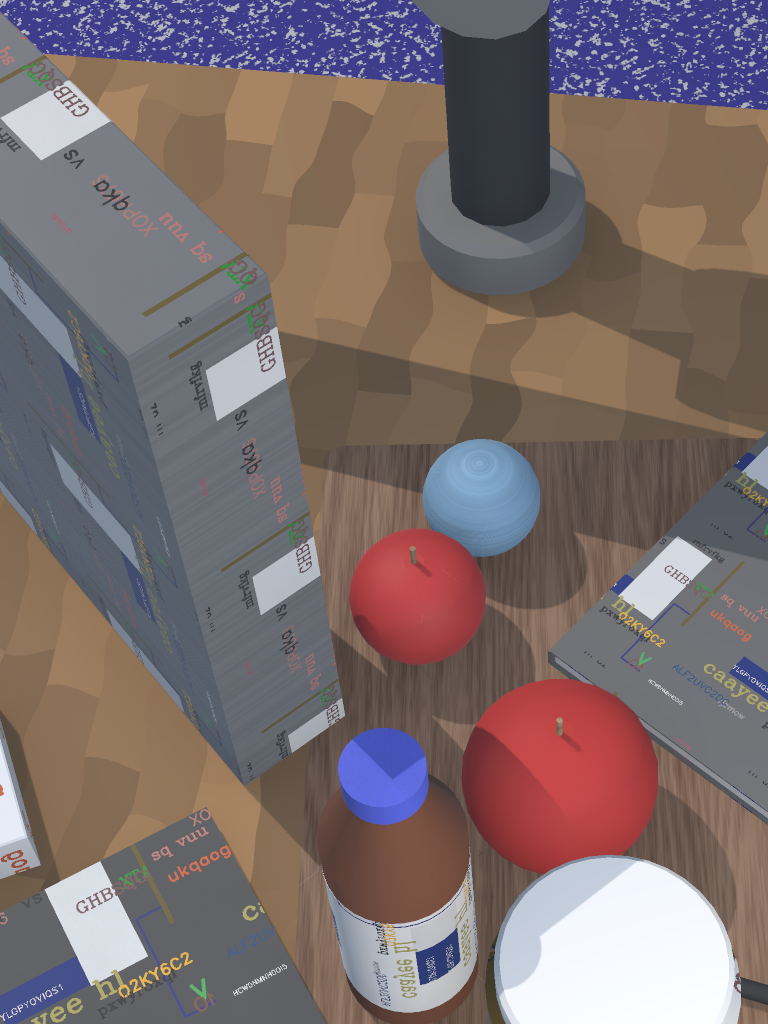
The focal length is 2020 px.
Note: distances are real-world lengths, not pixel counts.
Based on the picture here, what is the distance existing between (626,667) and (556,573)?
6.5 cm

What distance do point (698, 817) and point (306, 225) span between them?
15.28 inches

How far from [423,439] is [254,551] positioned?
0.234 m

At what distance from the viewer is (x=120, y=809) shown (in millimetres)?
868

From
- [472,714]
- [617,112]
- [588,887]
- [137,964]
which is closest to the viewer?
[588,887]

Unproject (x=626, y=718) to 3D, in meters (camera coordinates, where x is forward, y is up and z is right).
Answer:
(0.805, -0.082, 0.097)

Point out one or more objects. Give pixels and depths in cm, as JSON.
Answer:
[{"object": "ball", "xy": [482, 496], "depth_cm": 88.9}]

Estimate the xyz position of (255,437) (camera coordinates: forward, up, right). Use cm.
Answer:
(70.5, 2.6, -4.5)

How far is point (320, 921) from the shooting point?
83.2 centimetres

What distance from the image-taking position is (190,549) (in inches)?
28.53

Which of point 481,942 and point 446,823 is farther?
point 481,942

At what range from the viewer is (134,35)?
208.0 cm

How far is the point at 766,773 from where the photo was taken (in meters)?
0.844

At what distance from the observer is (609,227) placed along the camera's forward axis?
1041mm

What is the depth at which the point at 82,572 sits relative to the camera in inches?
35.72

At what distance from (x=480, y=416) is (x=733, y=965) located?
13.91 inches

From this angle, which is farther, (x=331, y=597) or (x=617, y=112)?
(x=617, y=112)

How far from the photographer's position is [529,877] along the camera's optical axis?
2.745ft
